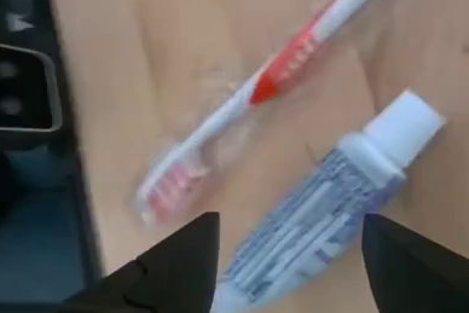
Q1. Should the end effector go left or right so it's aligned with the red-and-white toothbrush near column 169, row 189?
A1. left

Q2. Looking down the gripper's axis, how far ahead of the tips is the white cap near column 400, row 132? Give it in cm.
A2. 1.3 cm

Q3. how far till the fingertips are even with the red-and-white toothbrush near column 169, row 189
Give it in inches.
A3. 2.4 in

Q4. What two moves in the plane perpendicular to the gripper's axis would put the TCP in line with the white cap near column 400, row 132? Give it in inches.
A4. 1.2 in right and 0.9 in up

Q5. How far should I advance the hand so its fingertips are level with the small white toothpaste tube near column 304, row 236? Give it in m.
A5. 0.008 m

